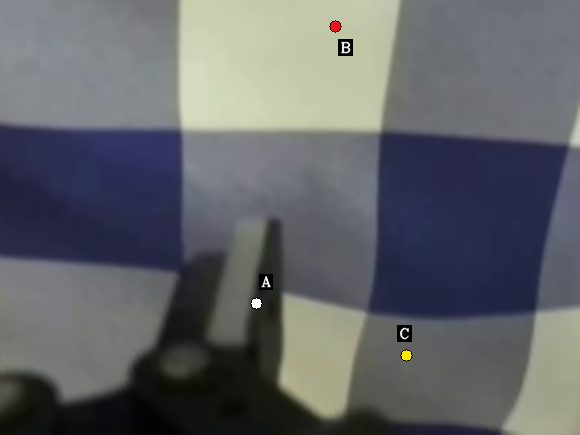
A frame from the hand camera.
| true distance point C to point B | 3.4 inches |
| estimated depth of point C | 9.7 inches |
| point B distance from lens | 7.7 inches |
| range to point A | 5.2 inches |
